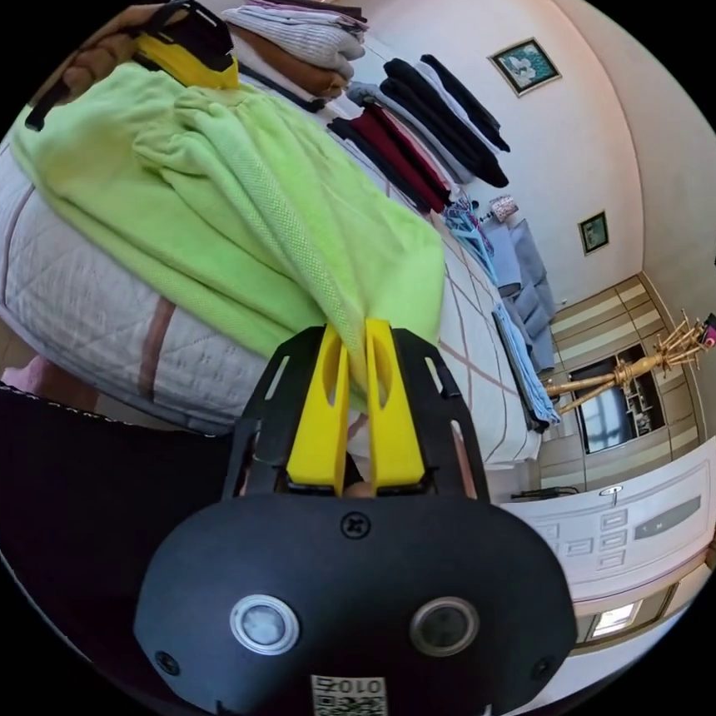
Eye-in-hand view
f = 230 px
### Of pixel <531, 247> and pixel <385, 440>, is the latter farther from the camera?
no

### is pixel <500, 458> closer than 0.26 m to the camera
no

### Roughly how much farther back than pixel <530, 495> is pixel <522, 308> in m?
0.770 m

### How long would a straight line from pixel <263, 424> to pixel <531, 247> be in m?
3.325 m

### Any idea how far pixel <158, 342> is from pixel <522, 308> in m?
3.737 m

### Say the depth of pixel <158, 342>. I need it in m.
0.132 m

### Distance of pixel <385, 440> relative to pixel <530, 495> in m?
3.284 m

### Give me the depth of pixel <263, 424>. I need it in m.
0.073 m

